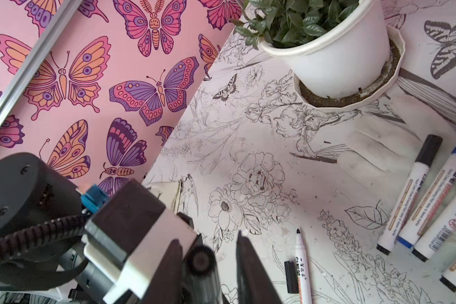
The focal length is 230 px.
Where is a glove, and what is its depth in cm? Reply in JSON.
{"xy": [384, 146], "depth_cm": 29.9}
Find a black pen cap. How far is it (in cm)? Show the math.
Position in the image: (432, 143)
Opposite edges: (422, 163), (436, 135)
Apparent span = √((436 − 422)² + (163 − 135)²) = 31 px
Actual span ≈ 3.4 cm
Depth = focal length × actual span ÷ apparent span = 230 × 3.4 ÷ 31 = 25.2 cm
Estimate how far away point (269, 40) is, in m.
0.33
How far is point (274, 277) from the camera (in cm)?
33.0
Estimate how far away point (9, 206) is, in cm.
13.6
